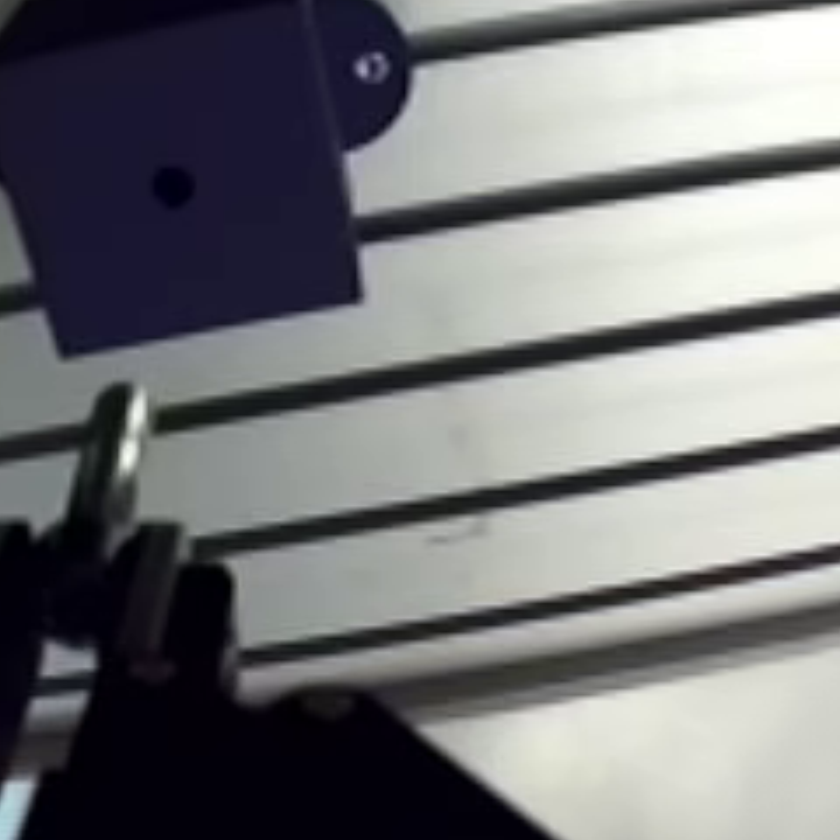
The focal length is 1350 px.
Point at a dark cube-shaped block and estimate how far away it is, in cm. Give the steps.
Position in the image: (152, 89)
Opposite edges: (3, 187), (335, 116)
Span in pixels = √((335 - 3)² + (187 - 116)²) = 340 px
Real span ≈ 7.6 cm
Depth = focal length · real span / span in pixels = 1350 · 7.6 / 340 = 30.2 cm
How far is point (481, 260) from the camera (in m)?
0.38
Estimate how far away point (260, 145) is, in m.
0.29
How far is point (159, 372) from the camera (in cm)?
40.2
